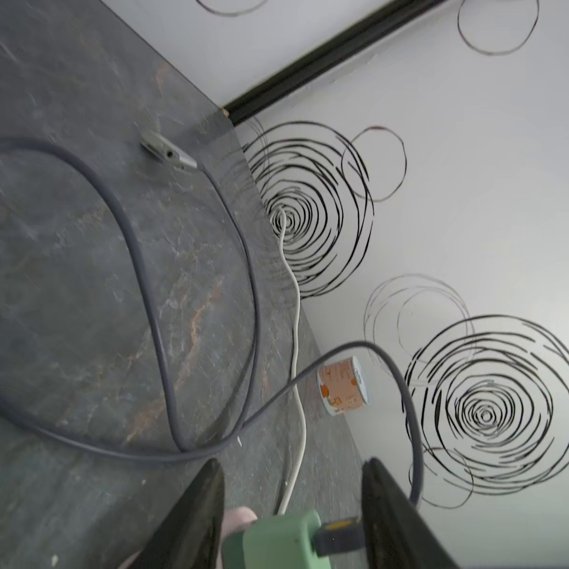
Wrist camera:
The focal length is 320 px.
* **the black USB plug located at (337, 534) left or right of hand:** right
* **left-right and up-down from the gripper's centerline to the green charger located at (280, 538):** left by 0.6 centimetres, then down by 7.3 centimetres
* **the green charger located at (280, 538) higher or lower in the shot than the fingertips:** lower
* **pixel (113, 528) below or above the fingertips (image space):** below
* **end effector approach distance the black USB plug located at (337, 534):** 2.0 centimetres
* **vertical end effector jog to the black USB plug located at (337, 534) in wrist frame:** down by 7.1 centimetres
